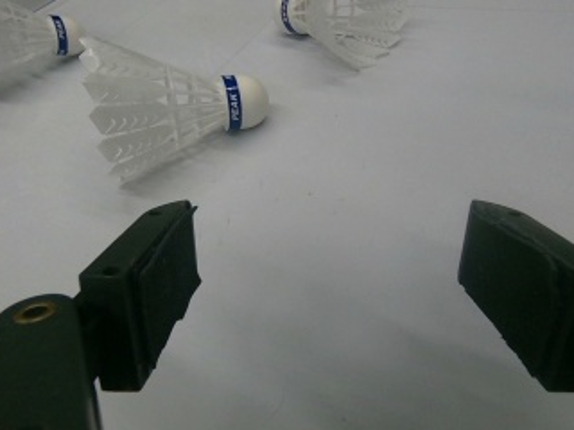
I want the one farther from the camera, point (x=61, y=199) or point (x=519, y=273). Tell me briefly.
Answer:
When point (x=61, y=199) and point (x=519, y=273) are compared by camera distance, the farther is point (x=61, y=199).
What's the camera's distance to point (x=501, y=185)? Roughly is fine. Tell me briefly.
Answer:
Point (x=501, y=185) lies at roughly 6 inches from the camera.
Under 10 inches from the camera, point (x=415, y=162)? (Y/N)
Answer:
Y
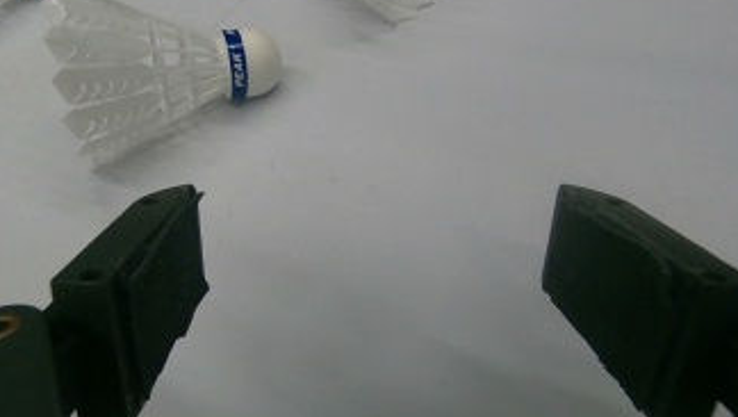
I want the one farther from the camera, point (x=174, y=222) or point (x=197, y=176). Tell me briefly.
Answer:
When point (x=174, y=222) and point (x=197, y=176) are compared by camera distance, the farther is point (x=197, y=176).
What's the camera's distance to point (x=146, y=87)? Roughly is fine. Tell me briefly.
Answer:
Point (x=146, y=87) lies at roughly 6 inches from the camera.
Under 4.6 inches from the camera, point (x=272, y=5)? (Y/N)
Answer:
N
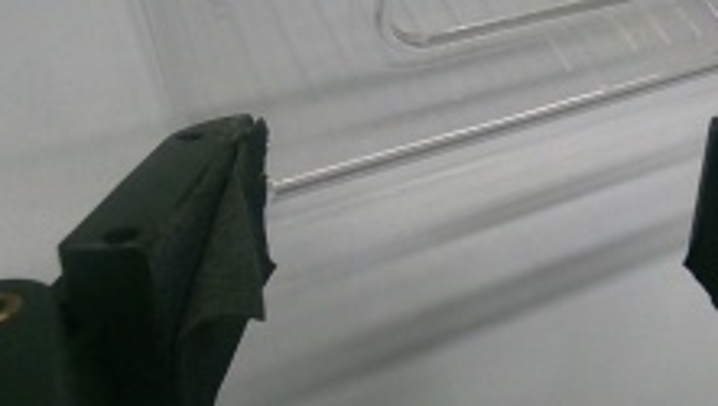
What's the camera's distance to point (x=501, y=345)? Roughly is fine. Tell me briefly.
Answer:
Point (x=501, y=345) lies at roughly 5 inches from the camera.
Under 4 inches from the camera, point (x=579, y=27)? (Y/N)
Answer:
N
